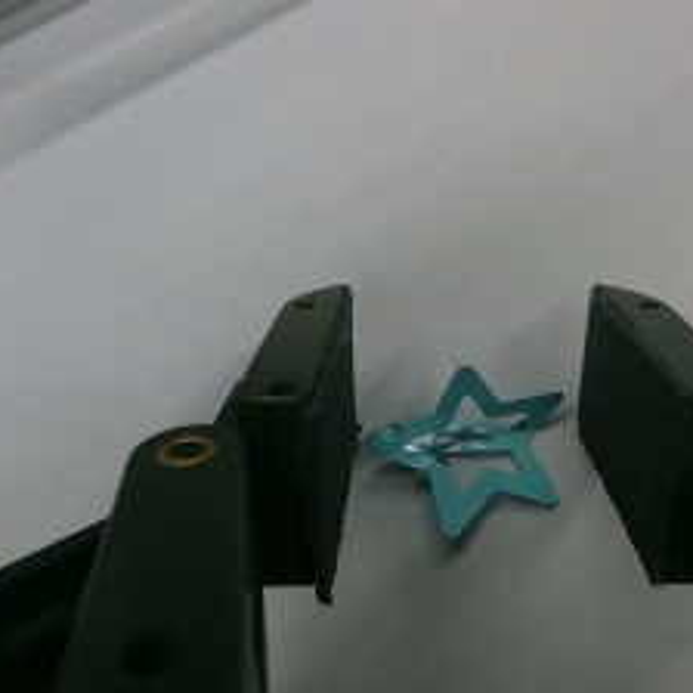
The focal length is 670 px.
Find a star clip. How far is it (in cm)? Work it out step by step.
Position in the image: (422, 440)
Edge pixels: (435, 490), (562, 397)
Span in the image = sqrt((562 - 435)**2 + (490 - 397)**2) = 157 px
Physical span ~ 2.6 cm
Depth = focal length * physical span / span in the image = 670 * 2.6 / 157 = 11.1 cm
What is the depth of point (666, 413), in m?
0.076
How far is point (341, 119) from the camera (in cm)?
13.1
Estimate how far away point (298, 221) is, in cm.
12.5
